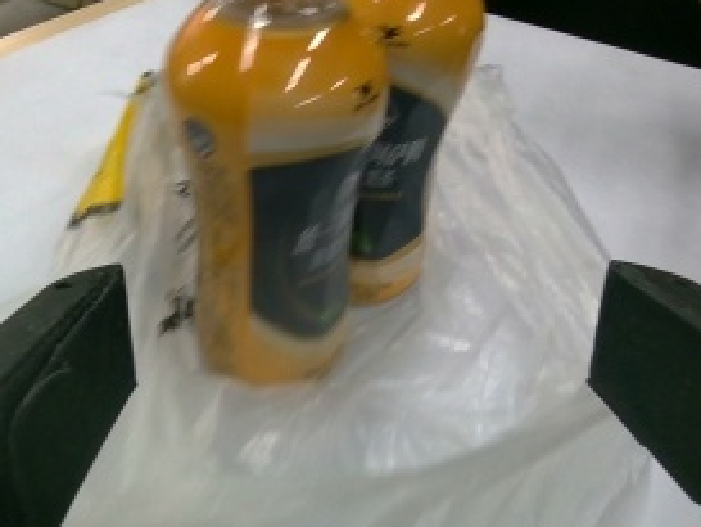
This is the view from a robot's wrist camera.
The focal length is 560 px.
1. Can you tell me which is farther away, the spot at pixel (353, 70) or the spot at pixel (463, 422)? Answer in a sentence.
Comparing how far the spot at pixel (353, 70) and the spot at pixel (463, 422) are from the camera, the farther is the spot at pixel (463, 422).
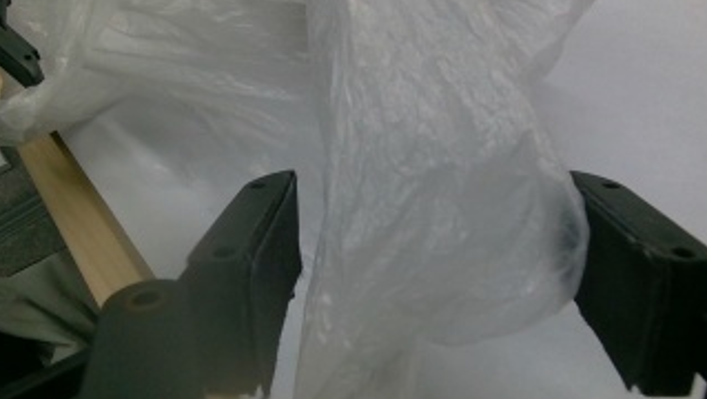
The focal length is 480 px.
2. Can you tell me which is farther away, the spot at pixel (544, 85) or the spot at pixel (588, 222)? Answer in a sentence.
Comparing how far the spot at pixel (544, 85) and the spot at pixel (588, 222) are from the camera, the farther is the spot at pixel (544, 85).
